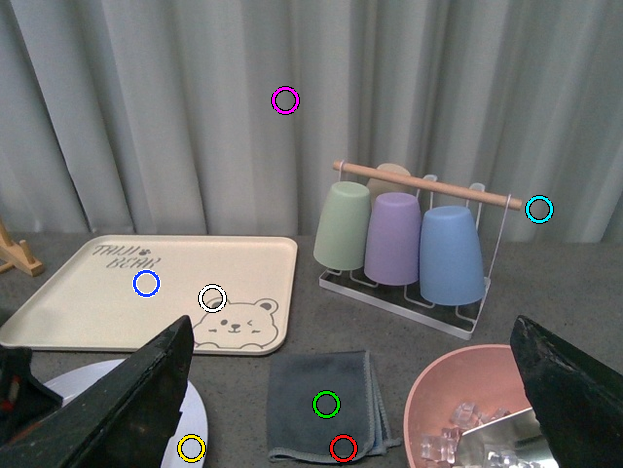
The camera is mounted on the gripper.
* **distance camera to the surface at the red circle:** 0.373 metres
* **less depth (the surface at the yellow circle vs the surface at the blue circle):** the surface at the yellow circle
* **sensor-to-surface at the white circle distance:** 0.584 metres
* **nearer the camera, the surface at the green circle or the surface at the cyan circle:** the surface at the green circle
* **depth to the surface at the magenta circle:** 0.628 metres
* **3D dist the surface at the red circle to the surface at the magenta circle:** 0.502 metres
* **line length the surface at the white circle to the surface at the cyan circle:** 0.597 metres
